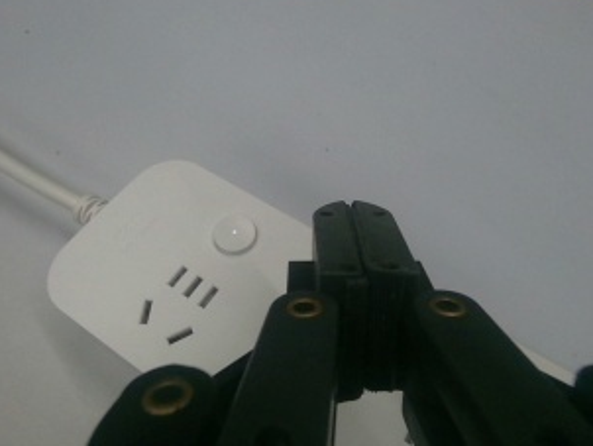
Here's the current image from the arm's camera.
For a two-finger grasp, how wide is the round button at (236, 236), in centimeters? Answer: 1.4 cm
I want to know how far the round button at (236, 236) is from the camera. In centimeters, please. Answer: 14.4 cm
